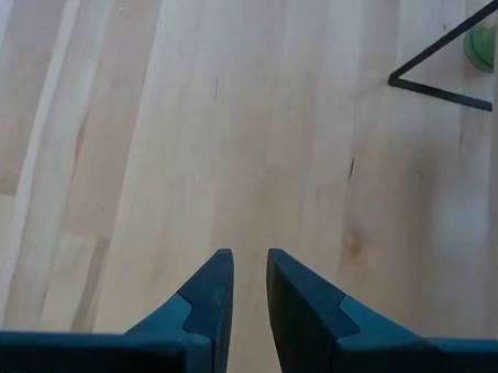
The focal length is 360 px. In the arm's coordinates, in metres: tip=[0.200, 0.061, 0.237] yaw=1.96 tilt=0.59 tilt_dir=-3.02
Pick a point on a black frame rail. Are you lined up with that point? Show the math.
Black frame rail: pixel (395, 81)
Going straight down, the gripper lands at: (181, 275)
Error right in the picture ≈ 0.249 m
Error up in the picture ≈ 0.227 m
Picture right, in the arm's axes = (cos(yaw), sin(yaw)) = (cos(1.96), sin(1.96)) = (-0.379, 0.925)
Picture up, in the arm's axes = (-sin(yaw), cos(yaw)) = (-0.925, -0.379)
Move = error right · picture right + error up · picture up = 0.249 · (-0.379, 0.925) + 0.227 · (-0.925, -0.379) = (-0.304, 0.144) m
New position = tip + move = (0.200, 0.061) + (-0.304, 0.144) = (-0.104, 0.205) m
Distance to move = √((-0.304)² + 0.144²) = 0.336 m
Lined up (within 0.02 m)? 0.336 ≥ 0.02, so no
